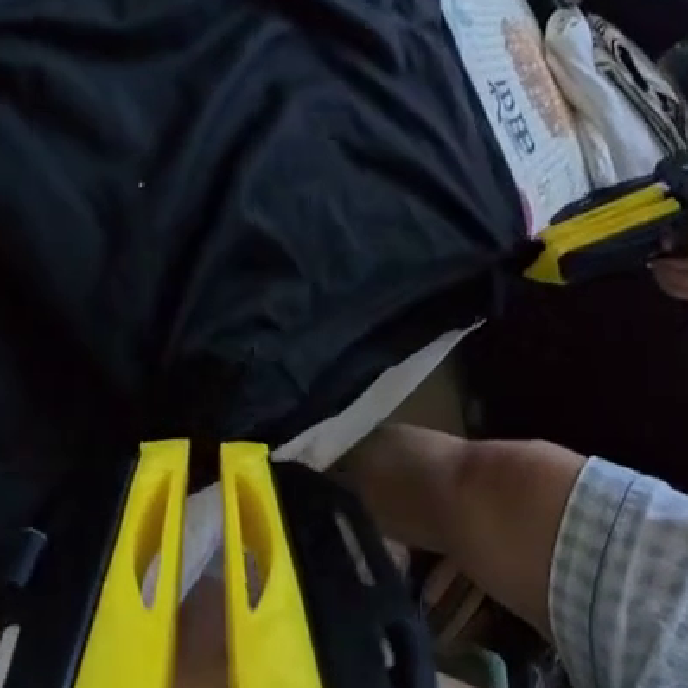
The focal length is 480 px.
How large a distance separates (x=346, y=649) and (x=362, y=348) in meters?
0.188

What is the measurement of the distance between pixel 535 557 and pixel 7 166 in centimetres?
41.7

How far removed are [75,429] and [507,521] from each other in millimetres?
347

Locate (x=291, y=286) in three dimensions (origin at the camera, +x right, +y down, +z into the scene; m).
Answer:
(-0.024, -0.027, 0.228)

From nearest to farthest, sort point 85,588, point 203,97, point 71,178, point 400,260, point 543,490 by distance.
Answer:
point 85,588, point 71,178, point 203,97, point 400,260, point 543,490

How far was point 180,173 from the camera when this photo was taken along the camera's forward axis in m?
0.197

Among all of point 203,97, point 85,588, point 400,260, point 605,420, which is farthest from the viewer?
point 605,420

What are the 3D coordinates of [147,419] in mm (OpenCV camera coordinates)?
(-75, 28, 175)

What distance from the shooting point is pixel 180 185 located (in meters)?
0.197

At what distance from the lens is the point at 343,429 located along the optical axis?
0.874 feet

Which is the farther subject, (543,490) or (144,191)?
(543,490)

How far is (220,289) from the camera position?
0.202 m

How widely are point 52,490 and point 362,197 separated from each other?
0.721 feet

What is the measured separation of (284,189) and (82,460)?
0.518 ft

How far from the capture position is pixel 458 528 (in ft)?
1.377

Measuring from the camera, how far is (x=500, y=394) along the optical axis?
45.35 inches

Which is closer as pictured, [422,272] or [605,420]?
[422,272]

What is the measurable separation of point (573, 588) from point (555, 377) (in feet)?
2.429

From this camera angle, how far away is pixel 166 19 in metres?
0.203

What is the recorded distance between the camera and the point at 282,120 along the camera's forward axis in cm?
23.8

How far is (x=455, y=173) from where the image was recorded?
34.2 cm

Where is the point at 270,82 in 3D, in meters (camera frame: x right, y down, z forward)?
(-0.031, -0.140, 0.242)

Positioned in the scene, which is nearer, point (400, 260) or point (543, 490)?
point (400, 260)
